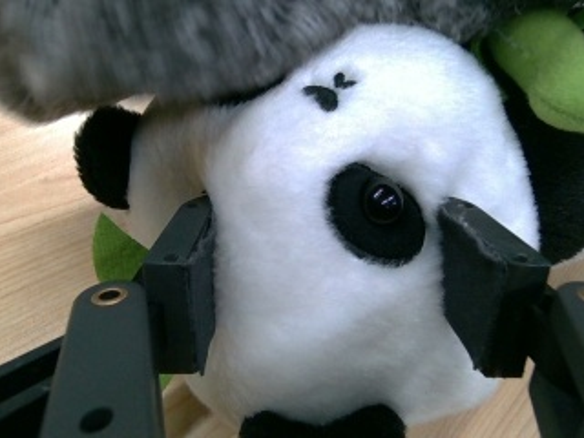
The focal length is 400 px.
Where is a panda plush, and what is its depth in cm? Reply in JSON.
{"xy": [354, 227], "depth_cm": 7.9}
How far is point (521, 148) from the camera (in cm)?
9.1
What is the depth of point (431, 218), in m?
0.083
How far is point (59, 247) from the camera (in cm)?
16.3
